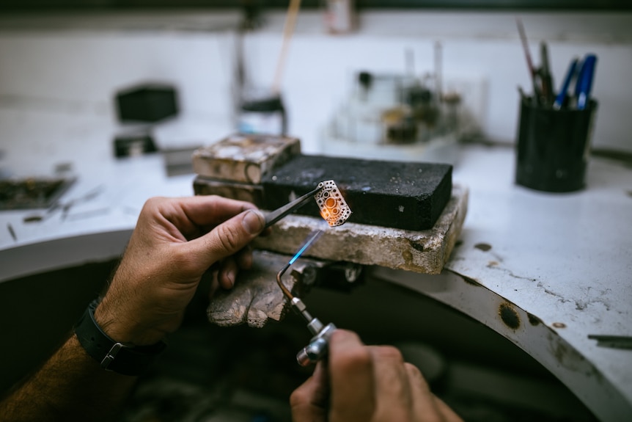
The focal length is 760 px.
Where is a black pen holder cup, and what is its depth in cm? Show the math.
Position in the image: (553, 147)
Opposite edges: (545, 191), (561, 109)
Span in pixels = sqrt((561 - 545)^2 + (191 - 109)^2) = 84 px
True span ≈ 7.6 cm
Distance from the camera = focal length * true span / span in pixels = 760 * 7.6 / 84 = 68.8 cm
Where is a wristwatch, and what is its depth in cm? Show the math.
Position in the image: (114, 348)
Opposite edges: (75, 325), (149, 366)
Span in pixels = sqrt((149 - 75)^2 + (366 - 325)^2) = 85 px
True span ≈ 6.9 cm
Distance from the camera = focal length * true span / span in pixels = 760 * 6.9 / 85 = 61.7 cm
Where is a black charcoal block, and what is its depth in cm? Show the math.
Position in the image: (366, 188)
Opposite edges: (262, 180), (449, 196)
Span in pixels = sqrt((449 - 262)^2 + (196 - 180)^2) = 188 px
True span ≈ 14.9 cm
Distance from the camera = focal length * true span / span in pixels = 760 * 14.9 / 188 = 60.2 cm
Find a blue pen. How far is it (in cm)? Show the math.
Position in the image: (585, 81)
Opposite edges: (579, 109), (590, 54)
Span in pixels = sqrt((590 - 579)^2 + (109 - 54)^2) = 56 px
True span ≈ 5.1 cm
Distance from the camera = focal length * true span / span in pixels = 760 * 5.1 / 56 = 69.2 cm
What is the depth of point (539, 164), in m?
0.707
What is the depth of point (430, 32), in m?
0.881
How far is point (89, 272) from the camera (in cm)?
93.3
